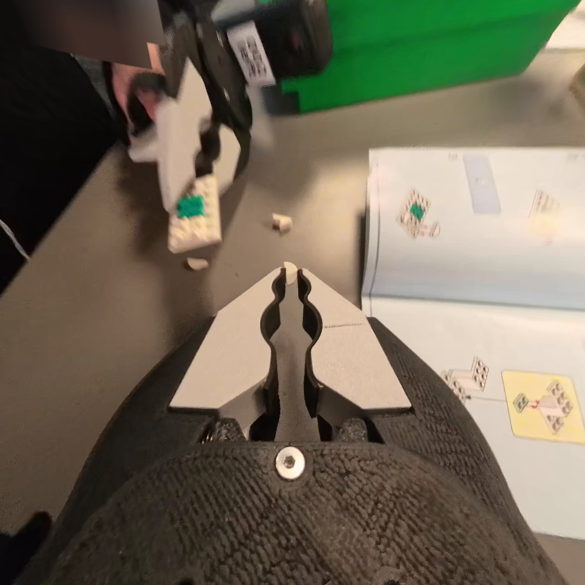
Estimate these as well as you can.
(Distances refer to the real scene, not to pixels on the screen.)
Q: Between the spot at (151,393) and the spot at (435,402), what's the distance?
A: 7.7 centimeters.
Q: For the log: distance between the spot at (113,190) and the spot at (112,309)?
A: 13.1 centimeters.
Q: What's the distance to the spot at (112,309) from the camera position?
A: 19.3 centimeters.
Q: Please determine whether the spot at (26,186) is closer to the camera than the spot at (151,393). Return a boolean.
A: False
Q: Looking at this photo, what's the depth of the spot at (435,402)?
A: 6.5 centimeters.
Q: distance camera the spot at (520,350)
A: 16.3 centimeters.
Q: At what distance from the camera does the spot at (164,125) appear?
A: 15.0 centimeters.
